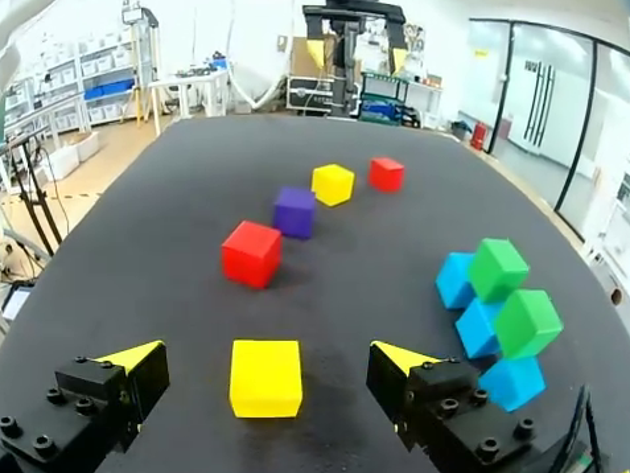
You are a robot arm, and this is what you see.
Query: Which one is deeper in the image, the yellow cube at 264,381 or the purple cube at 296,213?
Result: purple cube
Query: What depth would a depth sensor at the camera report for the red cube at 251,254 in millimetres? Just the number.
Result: 170
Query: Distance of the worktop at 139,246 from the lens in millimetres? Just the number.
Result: 216
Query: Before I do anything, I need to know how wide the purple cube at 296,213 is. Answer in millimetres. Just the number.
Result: 31
